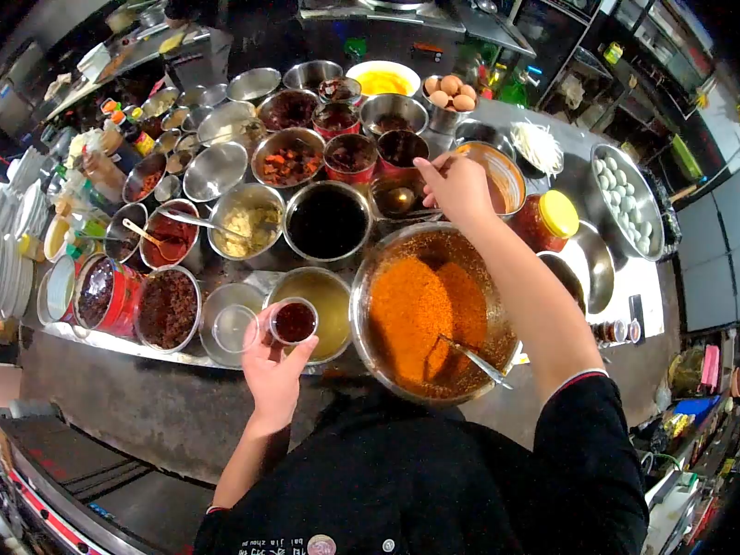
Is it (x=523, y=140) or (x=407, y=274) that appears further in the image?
(x=523, y=140)

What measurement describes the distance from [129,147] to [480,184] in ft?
2.728

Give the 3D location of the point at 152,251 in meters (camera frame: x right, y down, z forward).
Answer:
(-0.471, -0.060, 0.486)

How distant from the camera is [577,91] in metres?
1.380

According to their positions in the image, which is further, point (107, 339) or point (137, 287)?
point (107, 339)

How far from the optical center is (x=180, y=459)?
1.154 meters

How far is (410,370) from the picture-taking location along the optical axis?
494mm

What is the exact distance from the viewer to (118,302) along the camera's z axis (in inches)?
15.13

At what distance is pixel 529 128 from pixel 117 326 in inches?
44.84

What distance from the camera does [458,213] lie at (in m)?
0.319

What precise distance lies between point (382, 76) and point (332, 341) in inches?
28.70

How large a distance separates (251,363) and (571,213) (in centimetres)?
59.3

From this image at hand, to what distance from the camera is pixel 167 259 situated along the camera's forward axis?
0.502m

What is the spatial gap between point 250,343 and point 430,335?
0.330 m

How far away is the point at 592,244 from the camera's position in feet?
1.962

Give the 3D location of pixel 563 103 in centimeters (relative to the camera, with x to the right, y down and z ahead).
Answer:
(163.0, -142.6, 161.1)

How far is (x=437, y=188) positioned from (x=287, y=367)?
278 mm

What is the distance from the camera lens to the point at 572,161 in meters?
0.785

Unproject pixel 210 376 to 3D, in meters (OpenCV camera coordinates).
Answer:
(-0.817, 0.511, 1.242)

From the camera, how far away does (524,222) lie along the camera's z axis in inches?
19.46

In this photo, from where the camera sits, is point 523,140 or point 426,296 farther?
point 523,140
